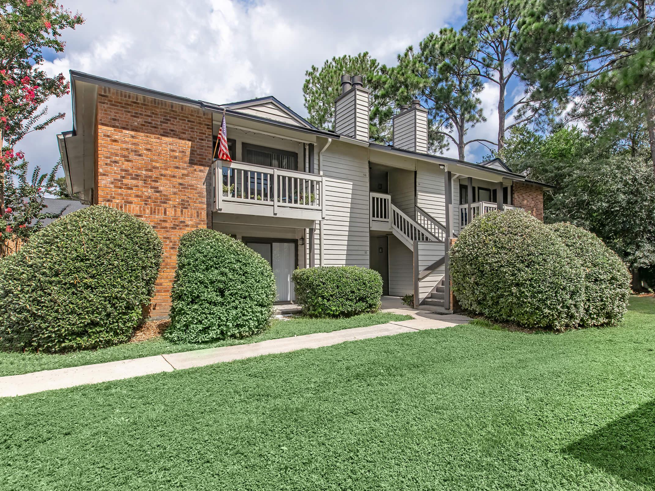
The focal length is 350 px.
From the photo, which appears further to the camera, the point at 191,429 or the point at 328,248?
the point at 328,248

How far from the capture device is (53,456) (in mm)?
2519

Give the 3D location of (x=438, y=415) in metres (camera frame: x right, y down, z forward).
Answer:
(0.96, 1.47, 3.00)

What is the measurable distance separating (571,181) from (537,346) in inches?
620

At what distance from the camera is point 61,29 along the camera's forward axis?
976cm

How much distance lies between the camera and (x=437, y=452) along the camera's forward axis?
8.02 feet

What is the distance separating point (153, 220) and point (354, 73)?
2058 centimetres

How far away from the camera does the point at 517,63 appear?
13.2 metres

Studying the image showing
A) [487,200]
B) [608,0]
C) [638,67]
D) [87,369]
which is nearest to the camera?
[87,369]

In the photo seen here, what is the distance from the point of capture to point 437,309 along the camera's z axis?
9.64 metres

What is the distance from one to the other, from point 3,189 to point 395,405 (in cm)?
1089

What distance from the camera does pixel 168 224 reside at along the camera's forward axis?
7.97 m

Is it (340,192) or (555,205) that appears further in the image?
(555,205)

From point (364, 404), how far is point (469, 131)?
25949 millimetres

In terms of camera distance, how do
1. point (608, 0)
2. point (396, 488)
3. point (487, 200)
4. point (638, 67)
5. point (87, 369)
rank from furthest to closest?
point (487, 200) > point (608, 0) > point (638, 67) > point (87, 369) > point (396, 488)

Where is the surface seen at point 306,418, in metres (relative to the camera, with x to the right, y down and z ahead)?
(-0.17, 1.47, 2.99)

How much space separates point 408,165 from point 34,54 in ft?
37.4

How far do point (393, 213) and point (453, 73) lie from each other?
16.9 metres

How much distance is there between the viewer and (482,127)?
82.7ft

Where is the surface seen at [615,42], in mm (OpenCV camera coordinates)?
(8670, -6113, 10300)

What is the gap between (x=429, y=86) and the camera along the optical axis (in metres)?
24.2

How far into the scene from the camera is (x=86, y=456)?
8.21ft

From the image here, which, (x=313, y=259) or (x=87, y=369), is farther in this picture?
(x=313, y=259)
